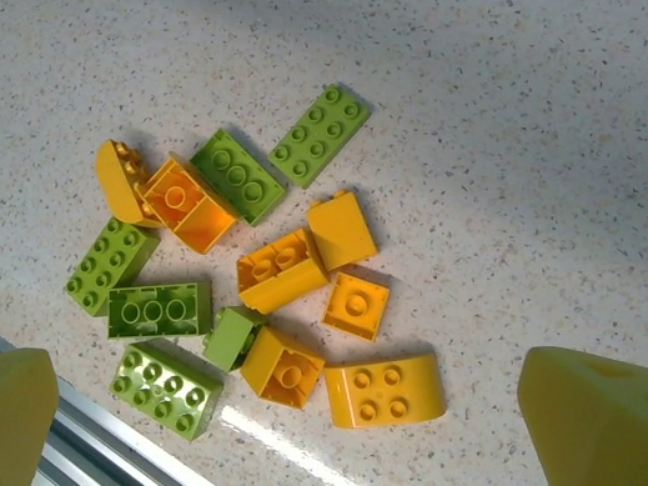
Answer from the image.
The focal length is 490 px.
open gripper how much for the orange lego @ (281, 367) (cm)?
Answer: ~4.1 cm.
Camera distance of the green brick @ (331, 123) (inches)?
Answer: ~11.9 in.
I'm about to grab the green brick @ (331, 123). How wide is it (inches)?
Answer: ~1.3 in.
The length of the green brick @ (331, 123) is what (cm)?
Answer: ~6.4 cm.
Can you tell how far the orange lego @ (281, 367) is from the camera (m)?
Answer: ~0.272 m.
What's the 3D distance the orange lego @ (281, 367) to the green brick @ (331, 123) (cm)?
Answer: ~14.7 cm.
